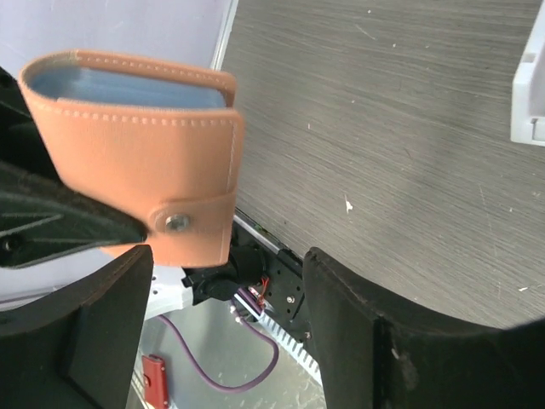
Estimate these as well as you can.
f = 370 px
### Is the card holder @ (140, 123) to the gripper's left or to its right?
left

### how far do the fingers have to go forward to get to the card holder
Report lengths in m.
0.008m

